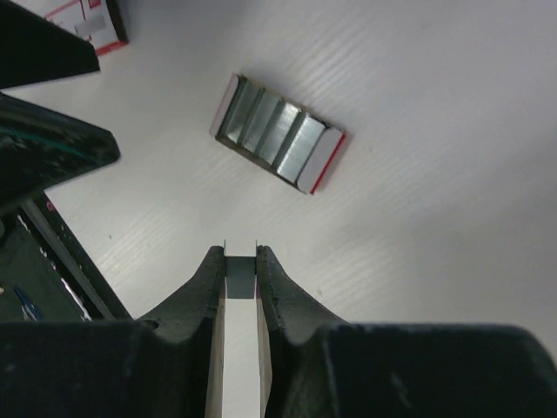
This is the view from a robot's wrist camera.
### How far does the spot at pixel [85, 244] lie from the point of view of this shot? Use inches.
roughly 11.7 in

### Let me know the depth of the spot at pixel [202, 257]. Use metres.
roughly 0.259 m

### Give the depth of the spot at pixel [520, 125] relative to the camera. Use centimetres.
roughly 18.2 cm

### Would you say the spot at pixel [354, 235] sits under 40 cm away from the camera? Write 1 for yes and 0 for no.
1

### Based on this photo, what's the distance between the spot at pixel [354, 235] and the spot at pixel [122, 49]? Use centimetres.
roughly 19.2 cm

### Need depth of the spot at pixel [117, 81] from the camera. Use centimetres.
roughly 24.8 cm

